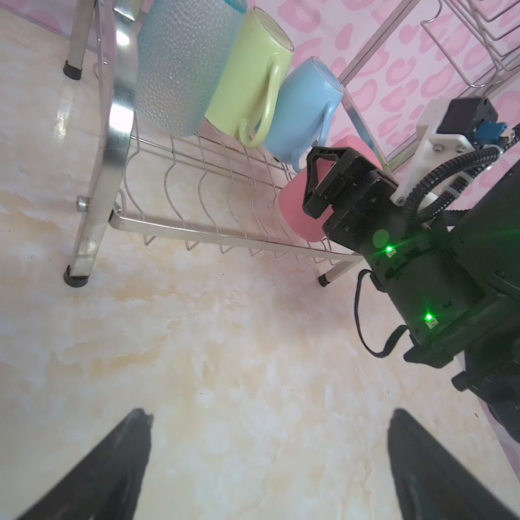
Along the hand's own axes, what displacement gets it to the blue mug?

right by 0.058 meters, up by 0.097 meters and forward by 0.331 meters

For alignment with the pale blue textured tumbler, is a left correction of the hand required? (Y/N)

Y

What is the forward (approach-axis) distance from the jaw tips to the pale blue textured tumbler?

approximately 0.215 meters

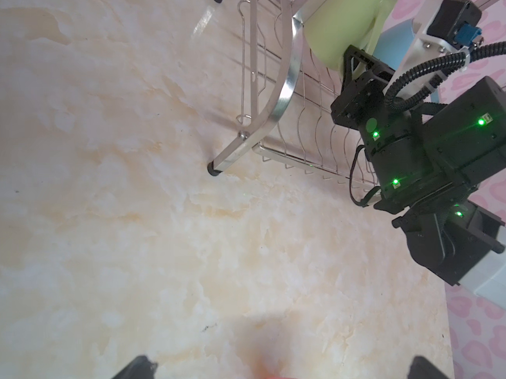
Along the hand's own axes, what displacement gets it to the green mug?

right by 0.096 meters, up by 0.154 meters and forward by 0.343 meters

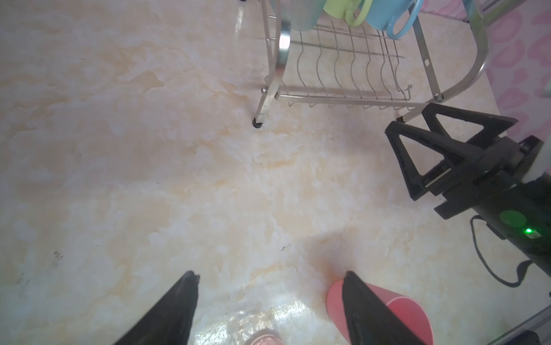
Along the hand's own axes, what displacement gets it to the pink tumbler?

right by 0.159 meters, down by 0.143 meters and forward by 0.072 meters

